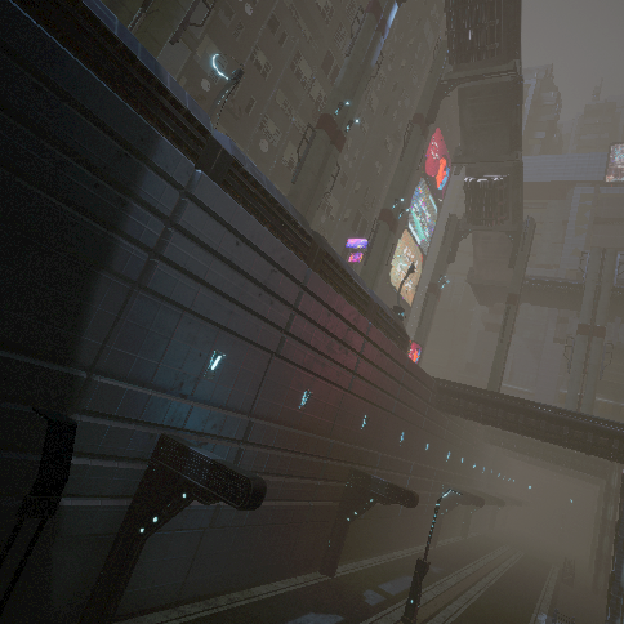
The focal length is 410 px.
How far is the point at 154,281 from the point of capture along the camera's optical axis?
11.0m

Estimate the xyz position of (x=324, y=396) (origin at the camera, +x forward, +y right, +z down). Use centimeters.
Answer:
(1873, 62, 378)

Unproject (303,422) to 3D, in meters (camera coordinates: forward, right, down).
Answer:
(17.73, -0.29, 4.65)

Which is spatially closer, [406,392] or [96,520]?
[96,520]

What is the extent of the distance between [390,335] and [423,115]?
19126 millimetres

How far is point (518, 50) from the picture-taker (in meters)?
28.8

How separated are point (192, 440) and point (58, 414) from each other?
7331mm

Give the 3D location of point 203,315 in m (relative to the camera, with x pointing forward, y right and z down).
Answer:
(12.42, -3.15, 0.08)

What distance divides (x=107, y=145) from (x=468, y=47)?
29393 millimetres

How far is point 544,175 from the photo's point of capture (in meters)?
61.0

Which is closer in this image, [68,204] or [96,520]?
[68,204]

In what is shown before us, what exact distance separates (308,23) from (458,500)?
39.9m

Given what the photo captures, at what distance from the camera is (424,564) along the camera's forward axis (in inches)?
707

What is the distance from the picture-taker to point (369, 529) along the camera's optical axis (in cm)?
2487

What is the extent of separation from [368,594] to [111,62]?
2244 cm

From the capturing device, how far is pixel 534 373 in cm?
5251

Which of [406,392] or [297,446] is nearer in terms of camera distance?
[297,446]

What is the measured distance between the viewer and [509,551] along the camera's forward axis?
44.7 m

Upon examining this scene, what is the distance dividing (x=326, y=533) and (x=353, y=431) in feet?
16.4

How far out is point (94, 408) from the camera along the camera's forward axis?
1034 cm

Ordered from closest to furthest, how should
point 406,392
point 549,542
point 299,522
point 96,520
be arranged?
point 96,520 < point 299,522 < point 406,392 < point 549,542

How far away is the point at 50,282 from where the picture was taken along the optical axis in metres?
9.33

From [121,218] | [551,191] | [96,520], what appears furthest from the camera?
[551,191]
